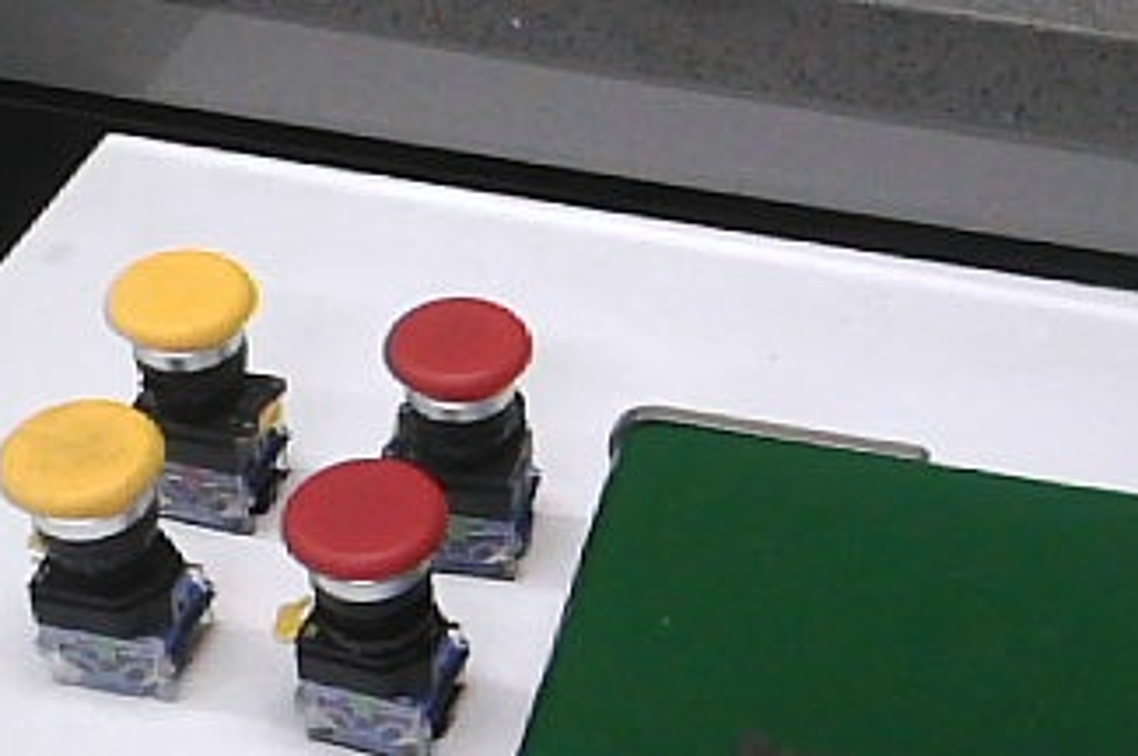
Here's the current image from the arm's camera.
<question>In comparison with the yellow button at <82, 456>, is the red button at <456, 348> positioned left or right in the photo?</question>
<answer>Right</answer>
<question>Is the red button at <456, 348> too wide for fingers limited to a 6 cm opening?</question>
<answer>Nope</answer>
